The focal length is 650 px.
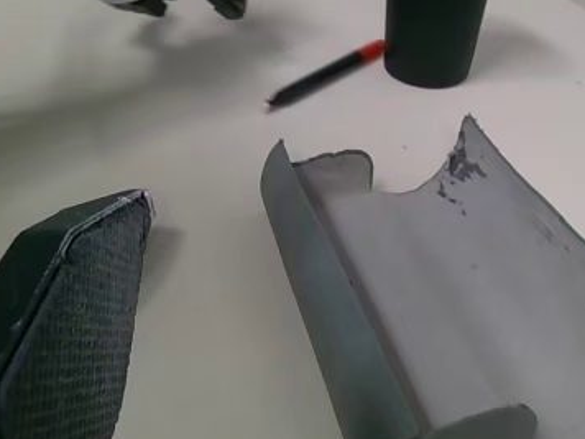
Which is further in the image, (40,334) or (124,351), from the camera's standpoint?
(124,351)

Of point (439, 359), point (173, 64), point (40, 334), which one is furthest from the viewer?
point (173, 64)

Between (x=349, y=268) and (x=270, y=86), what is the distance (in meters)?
0.190

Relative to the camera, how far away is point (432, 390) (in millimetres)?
246

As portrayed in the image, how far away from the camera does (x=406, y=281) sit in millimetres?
293

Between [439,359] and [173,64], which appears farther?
[173,64]

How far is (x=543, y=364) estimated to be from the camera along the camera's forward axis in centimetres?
25.8

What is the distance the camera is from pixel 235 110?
41.2cm

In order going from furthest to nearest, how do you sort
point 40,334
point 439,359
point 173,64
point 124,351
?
point 173,64, point 439,359, point 124,351, point 40,334

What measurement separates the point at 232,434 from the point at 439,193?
179mm

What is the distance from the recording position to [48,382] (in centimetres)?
6.7

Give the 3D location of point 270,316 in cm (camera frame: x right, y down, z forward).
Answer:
(-0.9, 4.0, 27.4)

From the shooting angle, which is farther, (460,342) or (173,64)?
(173,64)

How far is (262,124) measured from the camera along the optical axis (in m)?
0.400

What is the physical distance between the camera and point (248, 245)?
0.309 metres

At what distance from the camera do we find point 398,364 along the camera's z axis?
0.830ft

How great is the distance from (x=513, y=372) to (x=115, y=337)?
8.09 inches

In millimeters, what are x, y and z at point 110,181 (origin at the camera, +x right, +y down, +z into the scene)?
(-95, -20, 347)

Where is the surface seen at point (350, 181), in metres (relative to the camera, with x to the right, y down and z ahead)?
(0.032, -0.020, 0.353)

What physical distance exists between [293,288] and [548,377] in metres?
0.106

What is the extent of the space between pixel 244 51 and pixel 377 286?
261mm

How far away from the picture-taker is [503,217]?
32.5cm
